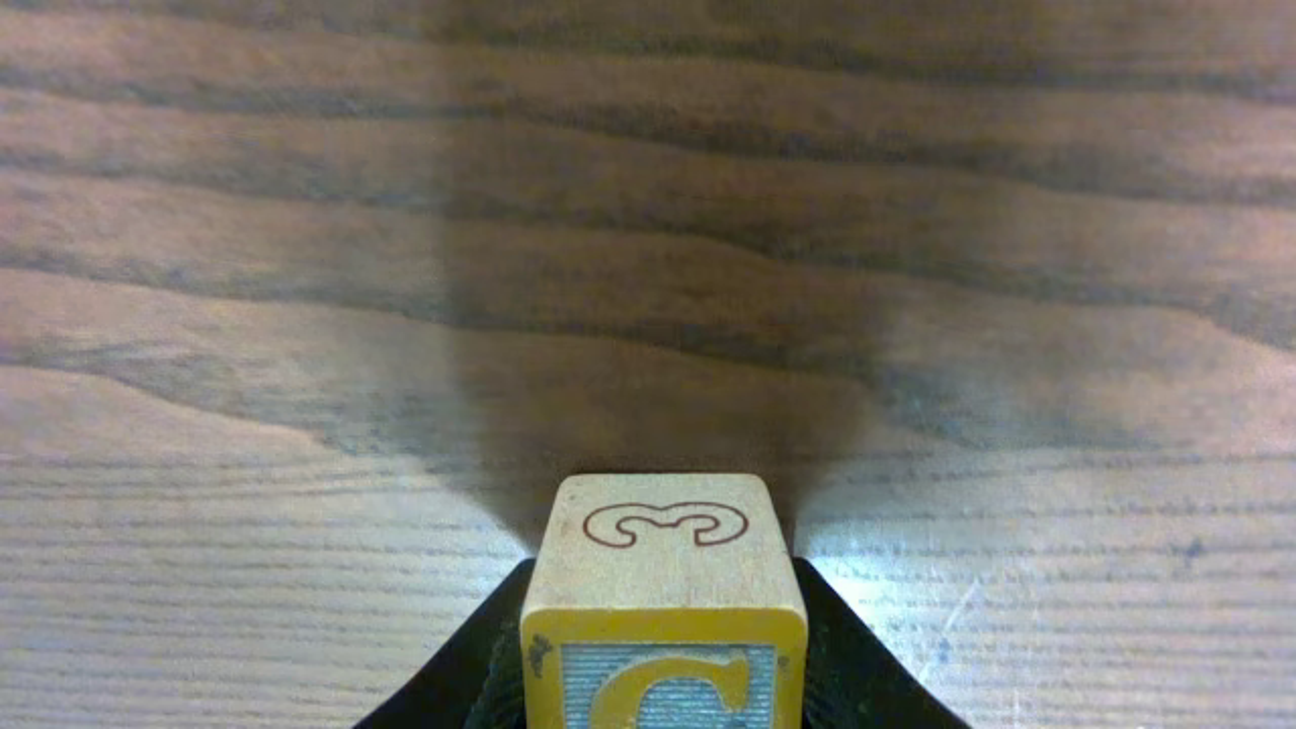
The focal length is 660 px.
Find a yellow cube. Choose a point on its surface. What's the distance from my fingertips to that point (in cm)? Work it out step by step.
Where the fingertips would meet: at (646, 598), depth: about 9.5 cm
Yellow cube: at (663, 610), depth: about 7.0 cm
Ahead = object depth - fingertip depth = 7.0 - 9.5 = -2.5 cm
Right of the fingertips: about 0.2 cm
Down from the fingertips: about -0.8 cm
Straight-line distance = sqrt(ahead^2 + right^2 + down^2) = sqrt((-2.5)^2 + 0.2^2 + (-0.8)^2) = 2.6 cm
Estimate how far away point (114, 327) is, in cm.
9.2
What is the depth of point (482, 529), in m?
0.101
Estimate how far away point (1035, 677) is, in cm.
10.5
